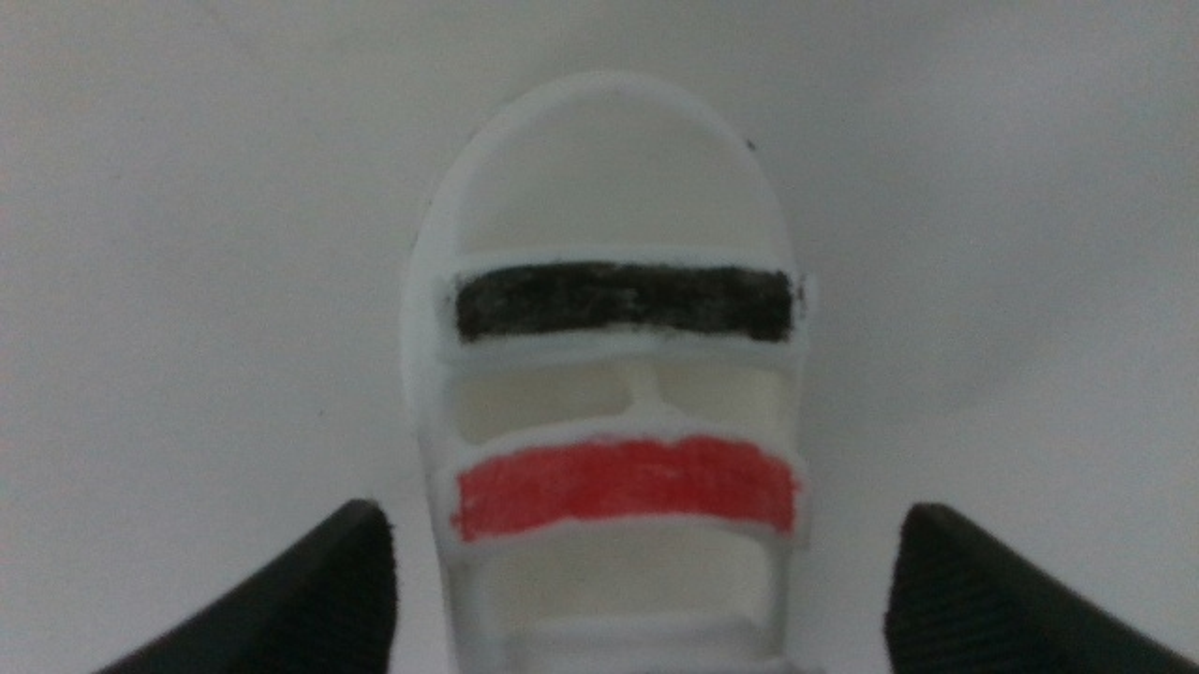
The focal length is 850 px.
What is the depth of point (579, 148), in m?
0.113
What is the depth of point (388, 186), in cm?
13.5
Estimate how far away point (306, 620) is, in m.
0.088
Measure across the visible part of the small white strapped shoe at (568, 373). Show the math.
True size ≈ 6.6 cm
Opposite edges: (401, 373), (800, 373)
Size in the image = 800 - 401 = 399 px
